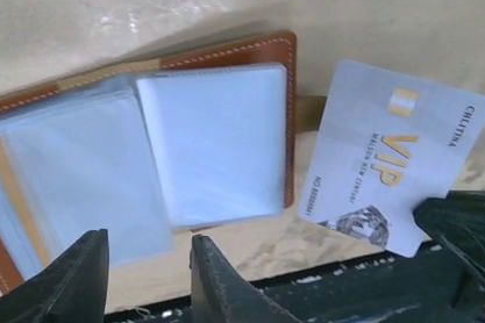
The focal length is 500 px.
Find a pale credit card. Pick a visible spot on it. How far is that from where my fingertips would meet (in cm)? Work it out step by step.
Where the fingertips would meet: pixel (148, 242), depth ≈ 14.8 cm
Pale credit card: pixel (401, 121), depth ≈ 18.3 cm
Ahead = object depth − fingertip depth = 18.3 − 14.8 = 3.5 cm
Right of the fingertips ≈ 9.1 cm
Down from the fingertips ≈ -3.8 cm
Total distance = √(ahead² + right² + down²) = √(3.5² + 9.1² + (-3.8)²) = 10.5 cm
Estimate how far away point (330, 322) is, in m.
0.381
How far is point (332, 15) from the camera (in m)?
0.229
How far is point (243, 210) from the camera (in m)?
0.251
